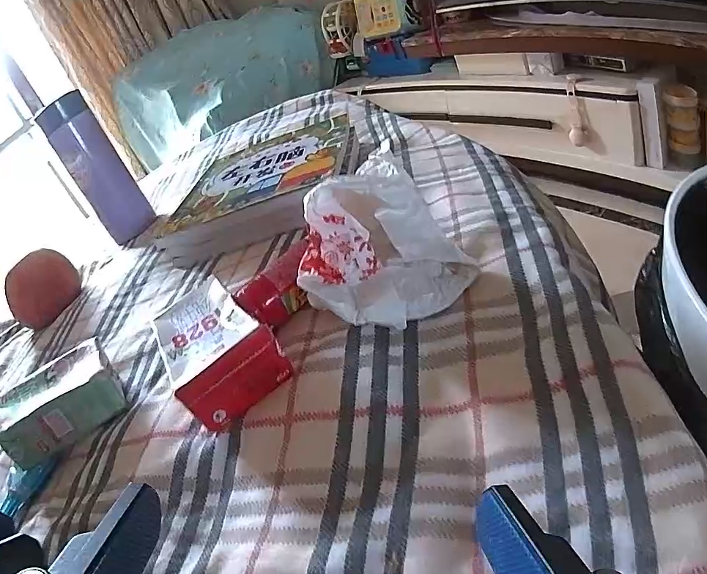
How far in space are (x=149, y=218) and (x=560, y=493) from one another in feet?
1.661

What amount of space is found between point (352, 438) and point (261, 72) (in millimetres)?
1728

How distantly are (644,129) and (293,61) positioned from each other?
1.267m

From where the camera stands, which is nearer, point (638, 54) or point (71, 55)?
point (638, 54)

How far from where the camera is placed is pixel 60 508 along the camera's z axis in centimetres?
18.4

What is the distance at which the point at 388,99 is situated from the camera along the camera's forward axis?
4.755 feet

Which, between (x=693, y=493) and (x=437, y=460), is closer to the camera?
(x=693, y=493)

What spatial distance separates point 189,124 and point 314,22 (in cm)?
65.0

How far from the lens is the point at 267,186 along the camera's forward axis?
354mm

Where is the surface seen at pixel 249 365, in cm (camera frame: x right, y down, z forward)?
(-4.5, 3.3, 18.8)

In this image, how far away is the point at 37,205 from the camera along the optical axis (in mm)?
3064

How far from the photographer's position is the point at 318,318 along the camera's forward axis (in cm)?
23.2

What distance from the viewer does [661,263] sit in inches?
6.96

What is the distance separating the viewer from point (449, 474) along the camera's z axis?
141mm

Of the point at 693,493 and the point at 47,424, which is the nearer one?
the point at 693,493

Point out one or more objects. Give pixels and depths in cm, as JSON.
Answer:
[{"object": "white-rimmed black bin", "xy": [694, 302], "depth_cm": 12.6}]

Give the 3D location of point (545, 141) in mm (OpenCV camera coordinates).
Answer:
(514, -406, 1096)

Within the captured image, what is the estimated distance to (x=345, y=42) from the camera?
154.2 cm
